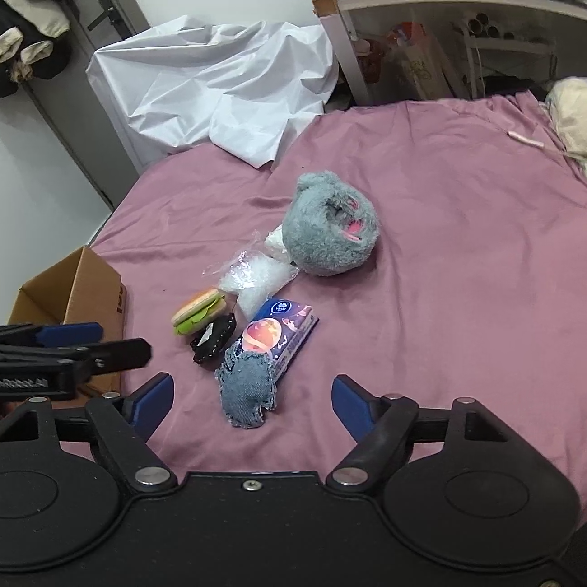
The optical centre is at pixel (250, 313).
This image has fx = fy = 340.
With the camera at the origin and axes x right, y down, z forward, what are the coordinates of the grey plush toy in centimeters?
[6.5, -6.3, 27.6]

